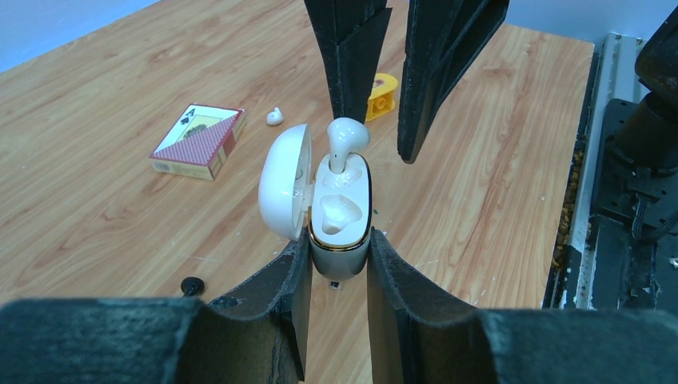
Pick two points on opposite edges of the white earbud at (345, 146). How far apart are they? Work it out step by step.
Real size ≈ 1.5 cm
Edge pixels: (329, 146), (366, 146)
Size in the image = 366 − 329 = 37 px
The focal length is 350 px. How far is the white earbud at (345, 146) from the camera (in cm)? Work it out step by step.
Depth = focal length × real size / size in the image = 350 × 1.5 / 37 = 14.2 cm
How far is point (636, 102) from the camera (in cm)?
43.8
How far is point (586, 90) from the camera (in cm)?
46.4
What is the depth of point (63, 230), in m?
0.308
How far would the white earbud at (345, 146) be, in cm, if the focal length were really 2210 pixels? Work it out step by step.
Depth = focal length × real size / size in the image = 2210 × 1.5 / 37 = 89.6 cm
